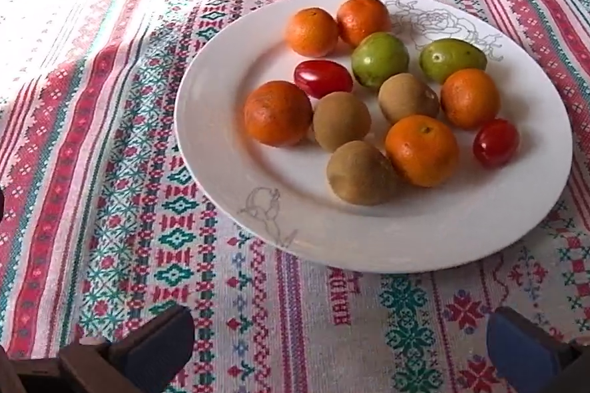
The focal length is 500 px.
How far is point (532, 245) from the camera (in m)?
0.207
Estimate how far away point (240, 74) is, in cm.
26.4
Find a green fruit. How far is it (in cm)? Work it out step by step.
Pixel: (381, 56)
Edge pixels: (354, 74), (402, 43)
Size in the image = sqrt((402 - 354)^2 + (74 - 43)^2) = 57 px
Physical size ≈ 3.0 cm
Depth = focal length * physical size / size in the image = 500 * 3.0 / 57 = 26.3 cm
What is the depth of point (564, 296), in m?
0.198
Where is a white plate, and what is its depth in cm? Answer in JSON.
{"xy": [274, 191], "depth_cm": 21.5}
